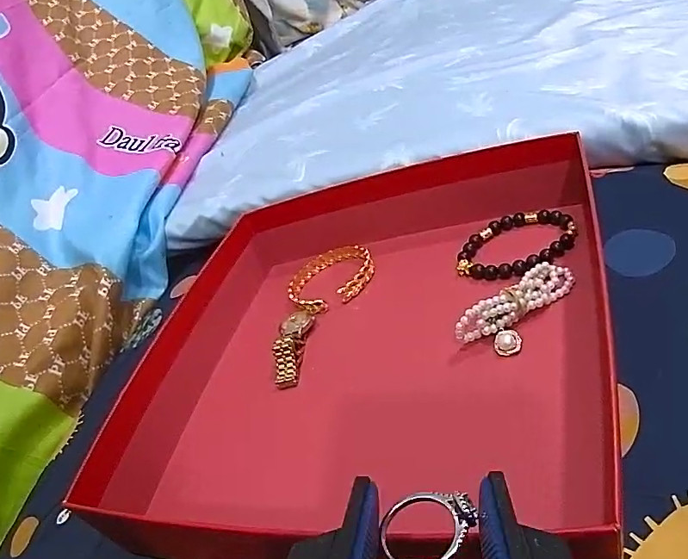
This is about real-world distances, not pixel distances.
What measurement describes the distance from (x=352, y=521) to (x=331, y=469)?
135 millimetres

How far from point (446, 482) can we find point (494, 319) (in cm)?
8.3

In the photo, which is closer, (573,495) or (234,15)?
(573,495)

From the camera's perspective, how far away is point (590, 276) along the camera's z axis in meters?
0.249

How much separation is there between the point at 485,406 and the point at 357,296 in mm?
127

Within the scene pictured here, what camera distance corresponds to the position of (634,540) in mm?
142

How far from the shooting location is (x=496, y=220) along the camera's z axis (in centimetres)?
32.3

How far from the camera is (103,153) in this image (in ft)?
1.919

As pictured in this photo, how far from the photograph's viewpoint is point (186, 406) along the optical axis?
0.305 metres

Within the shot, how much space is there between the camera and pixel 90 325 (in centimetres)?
43.7

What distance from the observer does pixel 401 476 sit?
8.23 inches

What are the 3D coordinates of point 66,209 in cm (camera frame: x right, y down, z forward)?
(-29.7, -8.3, 51.4)

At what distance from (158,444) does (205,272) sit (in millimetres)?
116

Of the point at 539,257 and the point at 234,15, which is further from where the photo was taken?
the point at 234,15

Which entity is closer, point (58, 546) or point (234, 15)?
point (58, 546)

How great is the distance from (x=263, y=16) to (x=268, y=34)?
0.140 ft

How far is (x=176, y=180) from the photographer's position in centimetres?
54.3

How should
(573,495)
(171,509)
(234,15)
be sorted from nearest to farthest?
(573,495)
(171,509)
(234,15)

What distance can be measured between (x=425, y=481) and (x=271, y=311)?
0.184 metres

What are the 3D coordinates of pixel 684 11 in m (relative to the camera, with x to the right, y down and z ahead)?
(0.365, -0.328, 0.464)

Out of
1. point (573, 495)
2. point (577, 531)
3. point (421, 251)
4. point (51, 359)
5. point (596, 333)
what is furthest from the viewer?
point (51, 359)

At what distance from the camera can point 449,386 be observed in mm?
236

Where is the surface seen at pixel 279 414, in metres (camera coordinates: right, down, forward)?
(-0.035, 0.070, 0.273)
